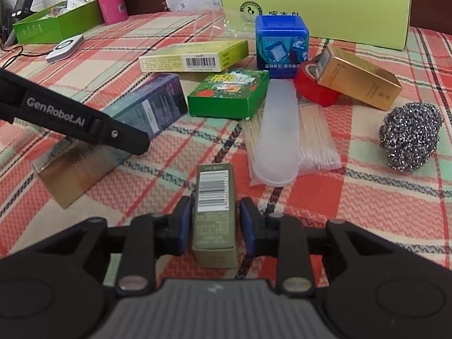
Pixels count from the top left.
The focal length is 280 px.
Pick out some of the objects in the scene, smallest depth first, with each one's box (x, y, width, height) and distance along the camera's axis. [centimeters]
- blue box: [32, 73, 155, 135], 18.0 cm
- gold box: [315, 46, 87, 64], 21.3 cm
- green box: [187, 69, 83, 50], 23.5 cm
- red tape roll: [294, 60, 46, 46], 23.8 cm
- blue box: [255, 15, 54, 63], 25.9 cm
- yellow-green flat box: [139, 40, 110, 32], 26.9 cm
- green box: [14, 0, 89, 44], 59.6 cm

